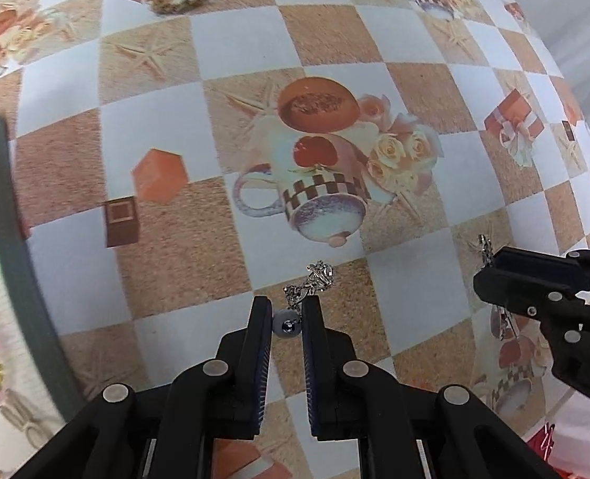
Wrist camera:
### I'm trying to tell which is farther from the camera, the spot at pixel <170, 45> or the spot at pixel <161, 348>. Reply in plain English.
The spot at pixel <170, 45>, I'd say.

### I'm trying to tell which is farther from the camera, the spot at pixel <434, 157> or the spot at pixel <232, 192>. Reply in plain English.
The spot at pixel <434, 157>, I'd say.

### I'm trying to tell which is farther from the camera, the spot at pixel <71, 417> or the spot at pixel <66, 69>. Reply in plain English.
The spot at pixel <66, 69>, I'd say.

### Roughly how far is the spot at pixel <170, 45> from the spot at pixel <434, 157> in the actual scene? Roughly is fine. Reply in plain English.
About 20 cm apart.

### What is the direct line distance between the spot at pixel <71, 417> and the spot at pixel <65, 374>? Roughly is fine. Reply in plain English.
Around 3 cm.

